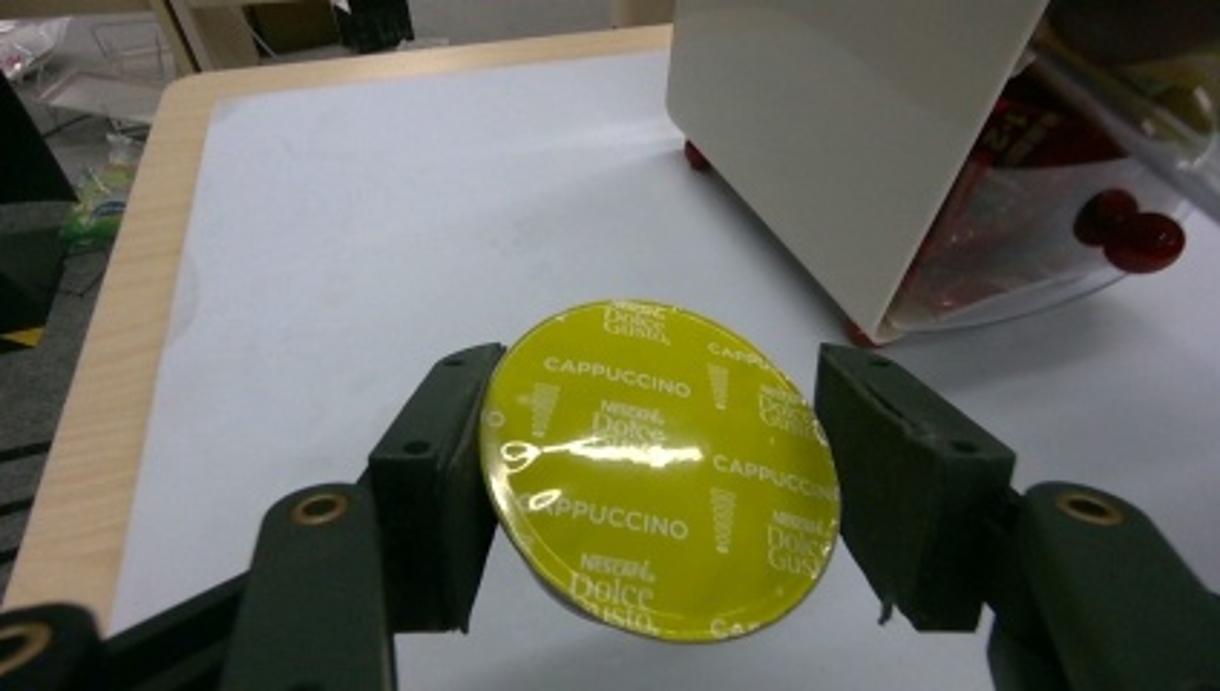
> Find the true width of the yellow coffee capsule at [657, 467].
about 4.9 centimetres
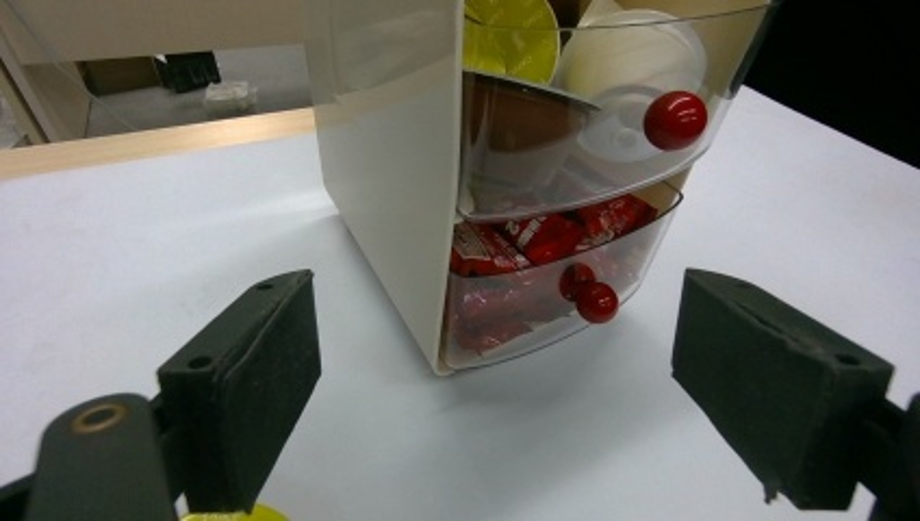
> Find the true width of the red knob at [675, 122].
about 1.7 centimetres
